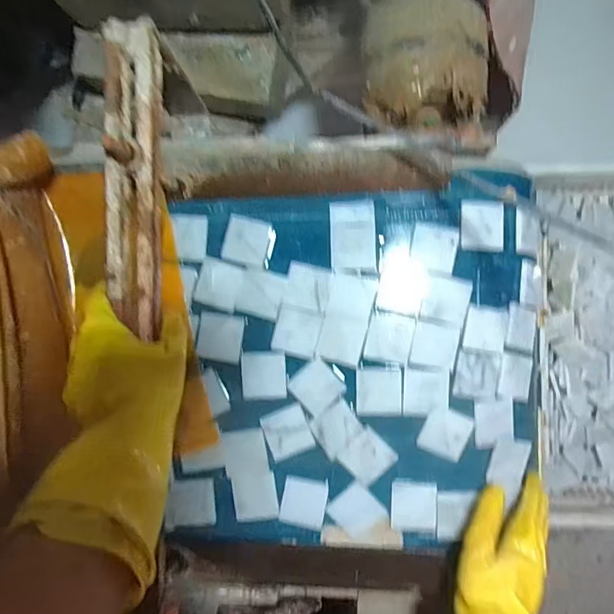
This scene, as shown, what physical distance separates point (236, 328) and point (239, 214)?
0.410ft

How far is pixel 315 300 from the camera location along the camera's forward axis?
51.1 centimetres

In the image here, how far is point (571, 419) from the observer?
0.83 metres

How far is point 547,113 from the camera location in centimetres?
156.3

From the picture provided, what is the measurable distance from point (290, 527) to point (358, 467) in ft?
0.33

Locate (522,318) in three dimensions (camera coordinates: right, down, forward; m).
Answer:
(0.240, 0.013, 0.531)

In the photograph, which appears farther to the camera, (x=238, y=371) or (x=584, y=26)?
(x=584, y=26)

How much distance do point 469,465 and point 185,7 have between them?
2.178ft

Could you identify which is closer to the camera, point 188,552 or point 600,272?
point 188,552

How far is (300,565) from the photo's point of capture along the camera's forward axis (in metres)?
0.54

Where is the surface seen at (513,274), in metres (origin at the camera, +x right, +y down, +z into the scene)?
(0.229, -0.036, 0.527)

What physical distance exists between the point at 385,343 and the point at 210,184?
0.842 feet

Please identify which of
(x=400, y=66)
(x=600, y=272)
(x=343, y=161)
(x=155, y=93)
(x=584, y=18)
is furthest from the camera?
(x=584, y=18)

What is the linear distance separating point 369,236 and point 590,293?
50.8 centimetres

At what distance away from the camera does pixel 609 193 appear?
0.86 metres

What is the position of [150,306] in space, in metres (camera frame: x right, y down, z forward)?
(-0.140, 0.000, 0.426)

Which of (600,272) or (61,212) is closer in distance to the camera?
(61,212)

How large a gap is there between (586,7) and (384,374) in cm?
141.9

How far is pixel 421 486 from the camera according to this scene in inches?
19.99

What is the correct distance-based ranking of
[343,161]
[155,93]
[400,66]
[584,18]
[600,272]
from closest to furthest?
[155,93] → [343,161] → [400,66] → [600,272] → [584,18]

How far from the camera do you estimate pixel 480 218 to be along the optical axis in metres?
0.51

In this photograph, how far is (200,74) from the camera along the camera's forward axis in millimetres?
705

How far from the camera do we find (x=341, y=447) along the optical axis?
1.663ft
